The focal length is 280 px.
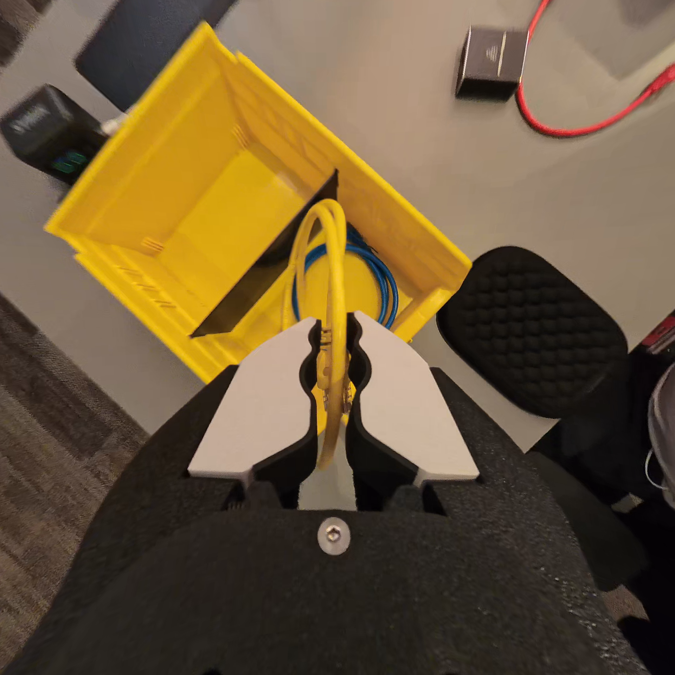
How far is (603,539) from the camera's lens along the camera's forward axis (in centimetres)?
41.6

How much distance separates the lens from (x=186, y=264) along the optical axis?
335mm

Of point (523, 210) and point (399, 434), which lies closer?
point (399, 434)

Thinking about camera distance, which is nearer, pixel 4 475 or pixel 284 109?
pixel 284 109

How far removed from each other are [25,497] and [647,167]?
206.6 centimetres

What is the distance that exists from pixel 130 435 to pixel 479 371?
1.355 meters

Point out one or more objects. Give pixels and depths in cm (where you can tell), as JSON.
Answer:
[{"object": "black chair", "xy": [529, 329], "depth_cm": 29.2}, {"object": "yellow cord", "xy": [338, 275]}, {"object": "blue cord", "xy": [383, 277]}]

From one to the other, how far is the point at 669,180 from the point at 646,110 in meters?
0.075

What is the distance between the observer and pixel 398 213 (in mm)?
229

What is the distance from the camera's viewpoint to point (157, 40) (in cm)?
32.8

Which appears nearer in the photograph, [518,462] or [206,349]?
[518,462]

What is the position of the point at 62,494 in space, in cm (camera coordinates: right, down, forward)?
(-115.4, 66.1, 119.0)

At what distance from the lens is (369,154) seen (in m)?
0.315

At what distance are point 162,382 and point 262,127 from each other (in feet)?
1.002

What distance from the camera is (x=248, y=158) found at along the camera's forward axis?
1.065 feet

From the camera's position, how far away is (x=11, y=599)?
1.230 m

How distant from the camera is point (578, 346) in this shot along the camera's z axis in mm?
288

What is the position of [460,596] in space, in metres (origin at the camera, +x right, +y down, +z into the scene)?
(0.019, 0.039, 0.043)
